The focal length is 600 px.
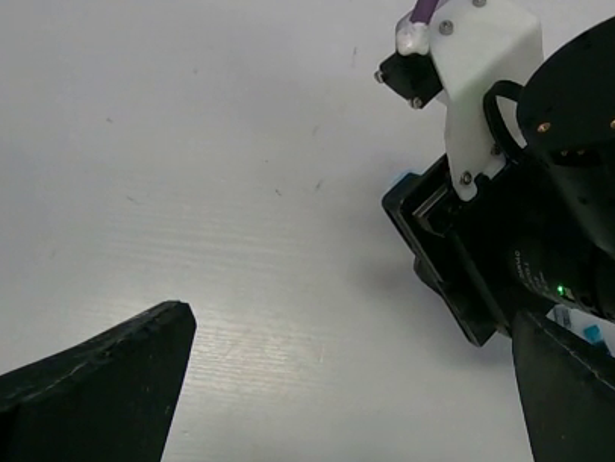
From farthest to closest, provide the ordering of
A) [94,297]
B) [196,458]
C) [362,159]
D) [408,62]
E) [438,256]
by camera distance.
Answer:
[362,159] → [94,297] → [196,458] → [438,256] → [408,62]

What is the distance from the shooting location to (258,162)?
39.5cm

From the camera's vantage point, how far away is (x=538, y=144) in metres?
0.152

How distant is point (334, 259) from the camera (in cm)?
37.9

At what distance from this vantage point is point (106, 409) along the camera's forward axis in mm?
108

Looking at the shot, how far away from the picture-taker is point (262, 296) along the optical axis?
14.54 inches

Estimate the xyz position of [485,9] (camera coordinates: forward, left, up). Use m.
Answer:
(0.221, -0.067, 0.083)

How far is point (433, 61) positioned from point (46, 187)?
0.264m

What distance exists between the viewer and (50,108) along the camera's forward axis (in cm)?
39.8

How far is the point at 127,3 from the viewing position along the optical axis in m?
0.424

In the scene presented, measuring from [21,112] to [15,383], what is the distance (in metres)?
0.342

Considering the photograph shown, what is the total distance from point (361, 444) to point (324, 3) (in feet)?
0.997

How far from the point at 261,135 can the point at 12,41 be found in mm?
171

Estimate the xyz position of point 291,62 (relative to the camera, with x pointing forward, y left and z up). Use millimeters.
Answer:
(419, 10, 116)

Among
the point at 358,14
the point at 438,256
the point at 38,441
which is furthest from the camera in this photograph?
the point at 358,14

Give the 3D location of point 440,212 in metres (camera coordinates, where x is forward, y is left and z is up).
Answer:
(0.248, -0.056, 0.008)

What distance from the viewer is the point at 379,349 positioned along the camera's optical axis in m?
0.364

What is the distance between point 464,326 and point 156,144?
0.227 metres

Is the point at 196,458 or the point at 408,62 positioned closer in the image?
the point at 408,62

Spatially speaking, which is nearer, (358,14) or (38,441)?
(38,441)

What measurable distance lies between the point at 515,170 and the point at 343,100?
0.191 meters

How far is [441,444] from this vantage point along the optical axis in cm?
34.9

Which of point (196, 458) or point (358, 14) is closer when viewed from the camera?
point (196, 458)
